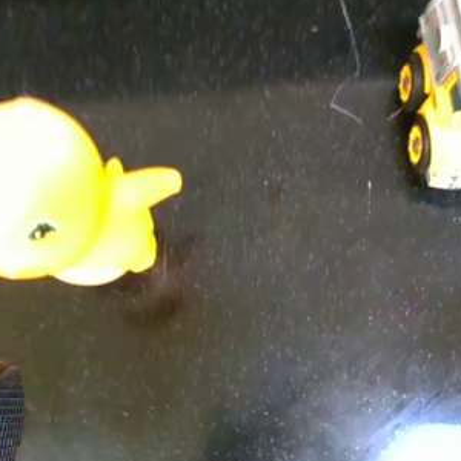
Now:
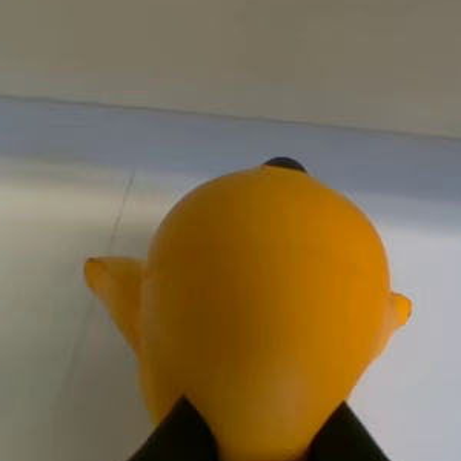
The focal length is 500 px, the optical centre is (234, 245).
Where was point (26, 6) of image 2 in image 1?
out of view
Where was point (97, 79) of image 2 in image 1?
out of view
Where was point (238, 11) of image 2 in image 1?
out of view
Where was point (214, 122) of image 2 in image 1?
out of view
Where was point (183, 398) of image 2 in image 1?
on the gripper
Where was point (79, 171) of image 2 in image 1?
out of view
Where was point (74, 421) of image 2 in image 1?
out of view
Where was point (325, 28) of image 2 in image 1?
out of view
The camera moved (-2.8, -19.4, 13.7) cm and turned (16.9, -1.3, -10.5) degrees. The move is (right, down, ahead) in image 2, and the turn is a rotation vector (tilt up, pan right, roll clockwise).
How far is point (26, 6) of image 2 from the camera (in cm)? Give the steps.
In image 1: out of view, so can't triangulate
Estimated depth ≈ 23.5 cm
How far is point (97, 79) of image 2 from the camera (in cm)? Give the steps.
In image 1: out of view, so can't triangulate
Estimated depth ≈ 26.6 cm
